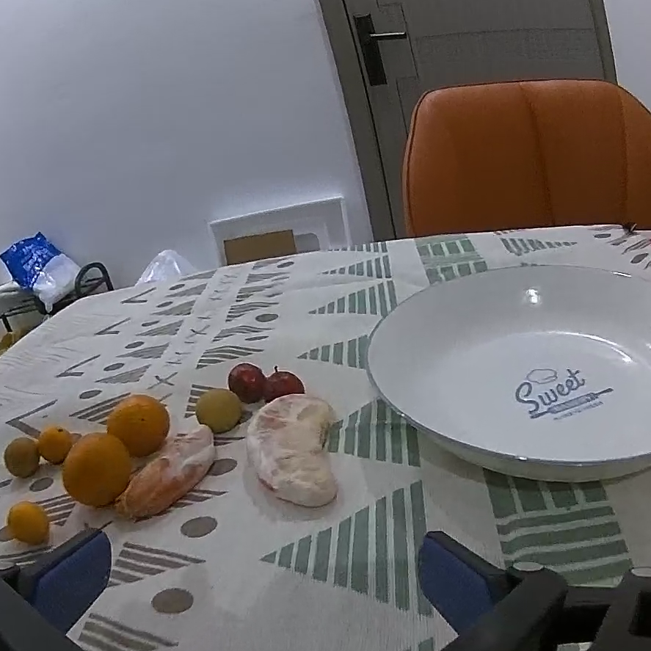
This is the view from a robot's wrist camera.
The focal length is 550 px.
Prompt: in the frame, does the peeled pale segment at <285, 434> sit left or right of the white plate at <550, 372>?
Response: Left.

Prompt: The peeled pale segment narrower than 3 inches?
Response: Yes.

